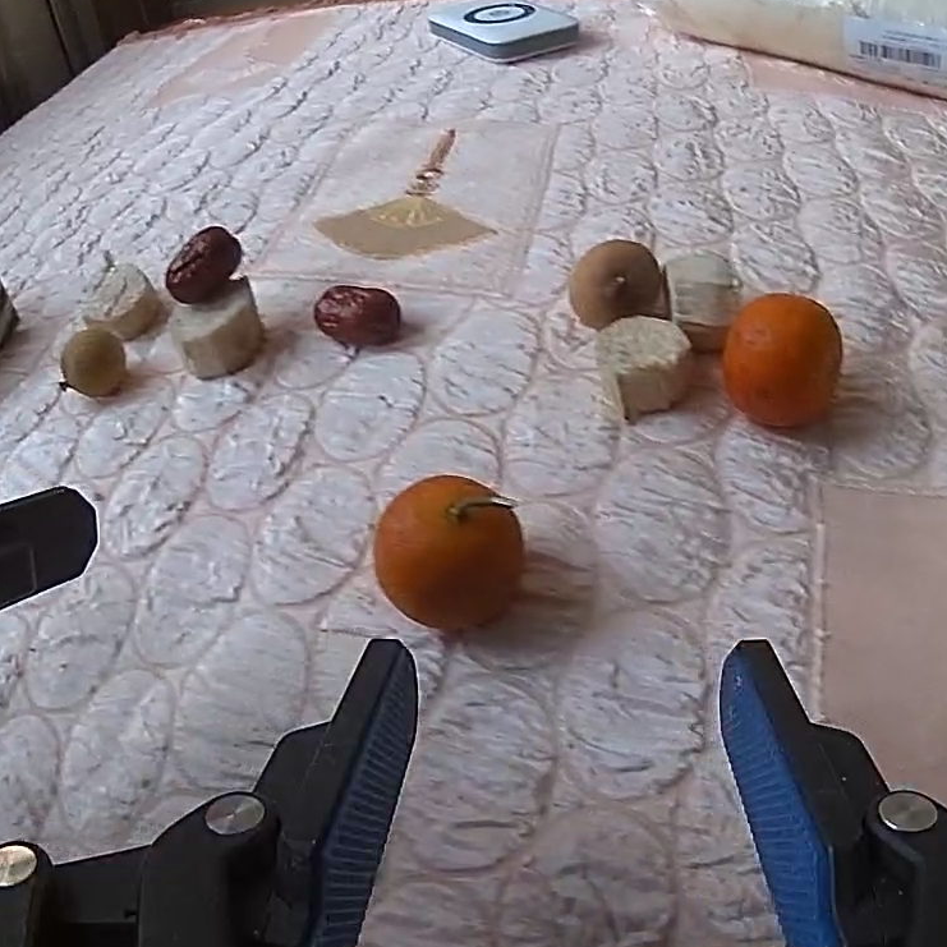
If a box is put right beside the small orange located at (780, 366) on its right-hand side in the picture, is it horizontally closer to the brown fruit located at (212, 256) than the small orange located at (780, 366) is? no
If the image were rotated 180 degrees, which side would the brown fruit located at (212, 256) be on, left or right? right
